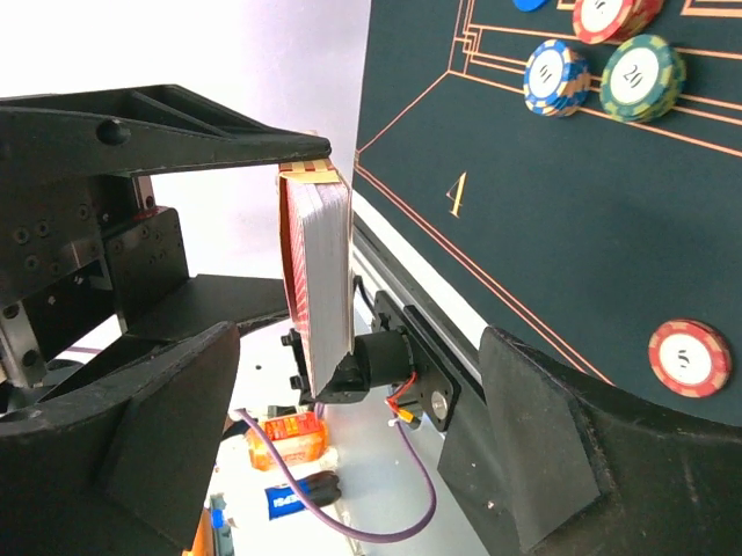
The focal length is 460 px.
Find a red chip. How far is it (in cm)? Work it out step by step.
Pixel: (689, 353)
Edge pixels: (664, 384), (716, 331)
Size in pixels = sqrt((716 - 664)^2 + (384 - 331)^2) = 74 px
True size: about 4.0 cm
Distance = focal length * true size / size in pixels = 460 * 4.0 / 74 = 24.9 cm
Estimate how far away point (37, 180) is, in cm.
13.3
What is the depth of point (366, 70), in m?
0.600
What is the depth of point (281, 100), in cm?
62.9
